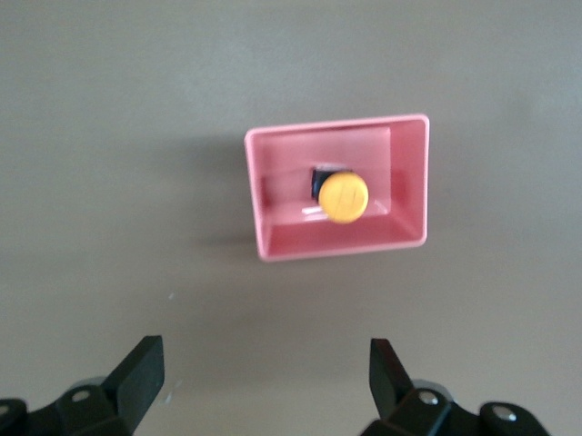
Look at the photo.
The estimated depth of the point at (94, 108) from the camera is 32 centimetres.
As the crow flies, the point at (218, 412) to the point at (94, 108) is 36 centimetres.
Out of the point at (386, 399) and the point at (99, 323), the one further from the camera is the point at (99, 323).
